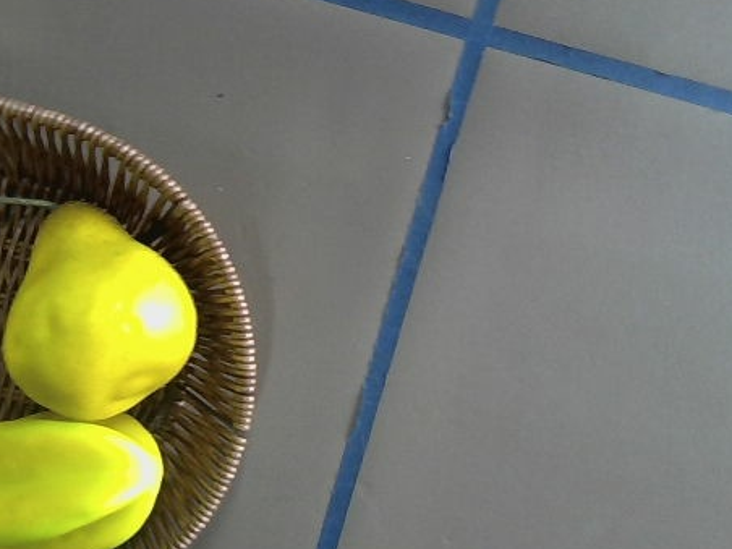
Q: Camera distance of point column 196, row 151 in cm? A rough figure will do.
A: ~35 cm
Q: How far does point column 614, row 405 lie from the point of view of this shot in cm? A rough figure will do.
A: ~37 cm
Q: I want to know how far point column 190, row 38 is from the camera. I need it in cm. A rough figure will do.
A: ~35 cm
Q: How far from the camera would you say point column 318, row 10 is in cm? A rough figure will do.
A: ~35 cm
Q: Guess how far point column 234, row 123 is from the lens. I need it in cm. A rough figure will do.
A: ~35 cm
